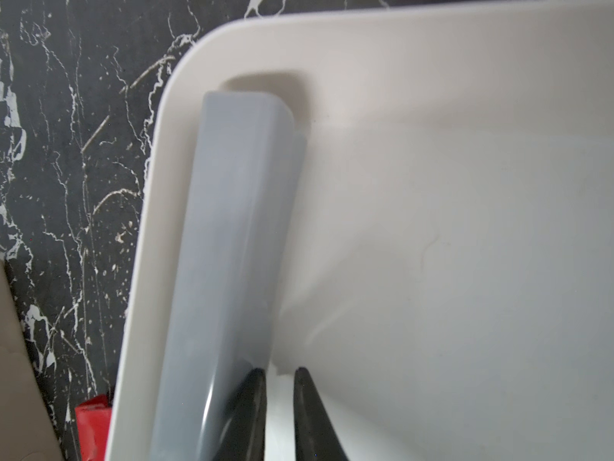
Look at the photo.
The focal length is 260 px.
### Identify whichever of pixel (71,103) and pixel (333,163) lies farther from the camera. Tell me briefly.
Pixel (71,103), it's more distant.

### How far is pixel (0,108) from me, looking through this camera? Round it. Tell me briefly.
It's 16cm away.

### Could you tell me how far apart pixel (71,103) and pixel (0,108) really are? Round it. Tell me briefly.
Looks like 8cm.

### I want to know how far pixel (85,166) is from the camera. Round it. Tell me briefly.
Depth: 14cm.

